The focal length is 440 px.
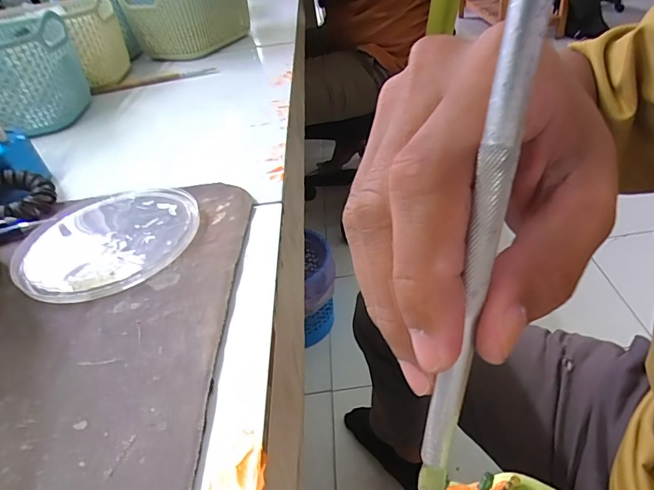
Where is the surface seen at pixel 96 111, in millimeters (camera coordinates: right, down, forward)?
(-240, -140, 478)

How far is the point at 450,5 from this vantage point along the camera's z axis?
1072 millimetres

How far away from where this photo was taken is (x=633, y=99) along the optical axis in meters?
0.270

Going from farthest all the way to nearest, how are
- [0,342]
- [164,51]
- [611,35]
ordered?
[164,51] → [611,35] → [0,342]

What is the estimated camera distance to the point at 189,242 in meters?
0.265

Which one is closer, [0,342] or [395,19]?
[0,342]

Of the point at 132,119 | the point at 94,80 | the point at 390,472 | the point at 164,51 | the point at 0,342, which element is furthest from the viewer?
the point at 390,472

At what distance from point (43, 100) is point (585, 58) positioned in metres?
0.464

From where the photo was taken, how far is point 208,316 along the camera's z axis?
0.216m

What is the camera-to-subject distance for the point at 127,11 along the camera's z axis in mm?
568

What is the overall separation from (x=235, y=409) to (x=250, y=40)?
0.588m

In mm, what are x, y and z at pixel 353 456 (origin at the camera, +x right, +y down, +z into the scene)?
(58, 454, 934)

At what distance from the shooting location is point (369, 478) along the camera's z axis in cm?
89.5

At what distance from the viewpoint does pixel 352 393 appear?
1051 mm

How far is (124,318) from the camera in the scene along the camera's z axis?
22.6 centimetres

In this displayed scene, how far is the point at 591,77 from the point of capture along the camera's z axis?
0.298 meters

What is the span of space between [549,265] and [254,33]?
2.122 ft

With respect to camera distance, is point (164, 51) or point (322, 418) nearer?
point (164, 51)

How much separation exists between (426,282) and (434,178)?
2.2 centimetres

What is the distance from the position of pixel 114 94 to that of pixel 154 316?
0.384m

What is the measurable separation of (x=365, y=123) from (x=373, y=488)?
947mm

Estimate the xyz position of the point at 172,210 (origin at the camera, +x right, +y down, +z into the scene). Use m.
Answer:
(-0.099, -0.022, 0.290)
